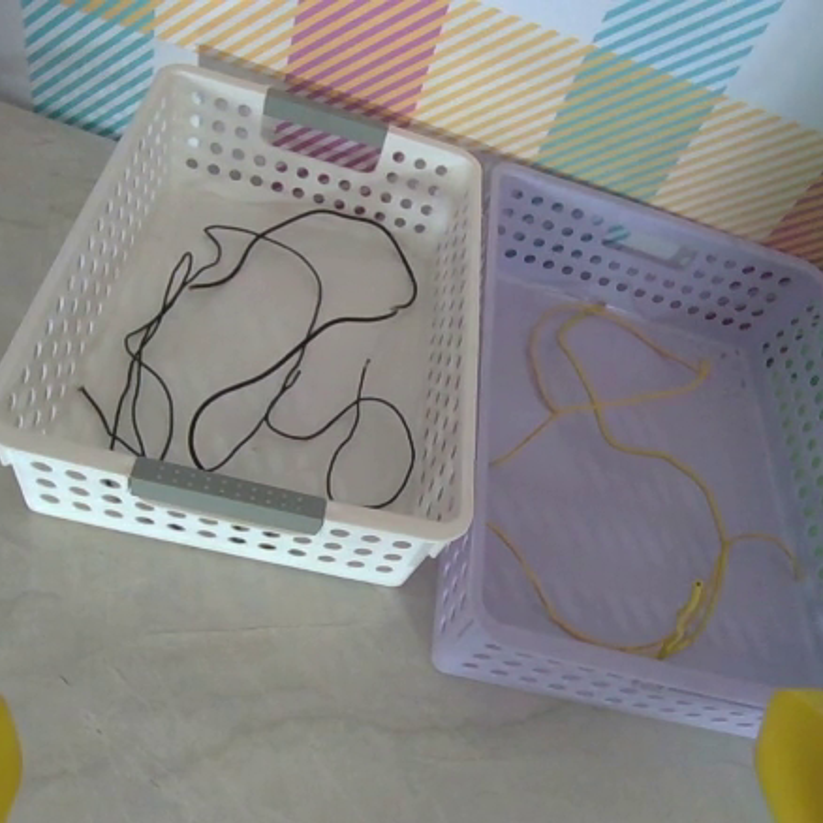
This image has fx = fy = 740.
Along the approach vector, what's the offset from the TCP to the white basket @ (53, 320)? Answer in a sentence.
For the fingertips to be even with the white basket @ (53, 320), the arm must advance 26.6 centimetres.
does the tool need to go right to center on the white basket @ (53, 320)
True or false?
False.
